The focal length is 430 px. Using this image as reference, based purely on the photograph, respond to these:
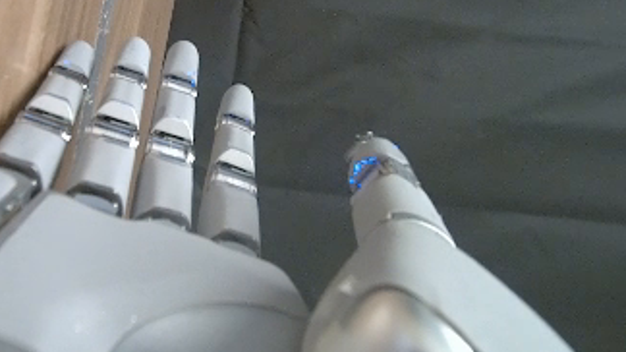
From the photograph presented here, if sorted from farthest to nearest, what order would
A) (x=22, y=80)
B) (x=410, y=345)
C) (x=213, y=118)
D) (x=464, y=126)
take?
(x=464, y=126)
(x=213, y=118)
(x=22, y=80)
(x=410, y=345)

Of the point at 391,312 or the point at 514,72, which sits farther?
the point at 514,72

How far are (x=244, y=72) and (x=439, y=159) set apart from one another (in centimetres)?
25.2

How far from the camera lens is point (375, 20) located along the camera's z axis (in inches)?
20.78

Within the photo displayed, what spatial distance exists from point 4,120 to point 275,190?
1.308 ft

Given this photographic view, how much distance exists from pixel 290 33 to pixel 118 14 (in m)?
0.287

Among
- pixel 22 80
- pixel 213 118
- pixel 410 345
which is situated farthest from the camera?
pixel 213 118

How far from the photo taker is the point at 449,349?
0.060 meters

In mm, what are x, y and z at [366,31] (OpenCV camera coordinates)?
(58, -159, 526)

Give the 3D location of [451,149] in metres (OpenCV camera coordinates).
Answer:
(0.155, -0.032, 0.568)

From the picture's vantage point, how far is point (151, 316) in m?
0.062

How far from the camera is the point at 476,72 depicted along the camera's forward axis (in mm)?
567

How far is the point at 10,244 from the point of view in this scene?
0.188ft

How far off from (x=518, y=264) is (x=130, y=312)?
1.989ft

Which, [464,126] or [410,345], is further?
[464,126]

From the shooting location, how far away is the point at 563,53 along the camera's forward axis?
23.31 inches

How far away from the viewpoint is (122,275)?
64mm

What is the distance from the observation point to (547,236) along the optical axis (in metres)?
0.610

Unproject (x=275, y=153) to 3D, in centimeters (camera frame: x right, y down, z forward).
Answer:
(-4.8, -2.5, 51.3)

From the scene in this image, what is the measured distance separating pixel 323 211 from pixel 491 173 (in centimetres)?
20.6

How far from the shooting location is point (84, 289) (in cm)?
5.9

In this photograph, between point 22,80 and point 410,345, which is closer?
point 410,345
